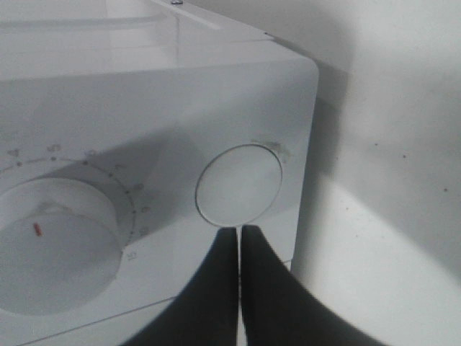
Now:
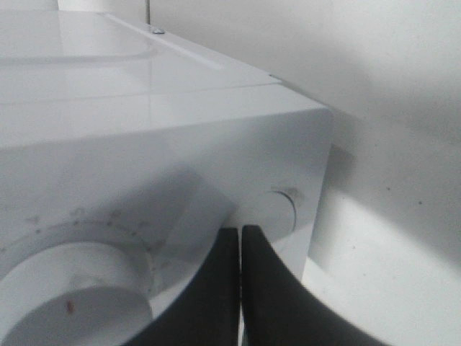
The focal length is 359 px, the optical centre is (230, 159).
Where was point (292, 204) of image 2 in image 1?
[277, 160]
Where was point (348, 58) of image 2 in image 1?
[340, 13]
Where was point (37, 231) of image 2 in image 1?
[18, 164]
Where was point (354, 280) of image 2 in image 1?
[345, 242]
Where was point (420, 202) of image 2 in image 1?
[404, 156]
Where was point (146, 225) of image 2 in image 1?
[123, 168]
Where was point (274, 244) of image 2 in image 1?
[259, 199]
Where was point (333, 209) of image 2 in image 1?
[328, 171]
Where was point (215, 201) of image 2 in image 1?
[192, 149]
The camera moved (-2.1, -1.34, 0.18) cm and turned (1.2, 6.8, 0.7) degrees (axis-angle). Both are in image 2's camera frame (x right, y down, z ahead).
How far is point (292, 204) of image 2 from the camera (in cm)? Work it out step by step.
Match in image 1: (277, 160)
Lens distortion: small
With the camera's turn undone = (277, 160) rotated by (-1.2, -6.8, -0.7) degrees = (234, 167)
Shift in x = 234 - 292 = -58 px
Pixels from centre = 234 - 230 = 4 px
Depth = (focal length * move right - pixels from centre * move ahead) / shift = (359 * (-2.1) - 4 * 0.18) / (-58) = (-753.9 - 0.72) / (-58) = -754.62 / (-58) = 13.0 cm
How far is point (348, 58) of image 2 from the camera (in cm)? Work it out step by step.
Match in image 1: (340, 13)
Lens distortion: small
With the camera's turn undone = (340, 13) rotated by (-1.2, -6.8, -0.7) degrees = (292, 25)
Shift in x = 292 - 348 = -56 px
Pixels from centre = 292 - 230 = 62 px
Depth = (focal length * move right - pixels from centre * move ahead) / shift = (359 * (-2.1) - 62 * 0.18) / (-56) = (-753.9 - 11.16) / (-56) = -765.06 / (-56) = 13.7 cm
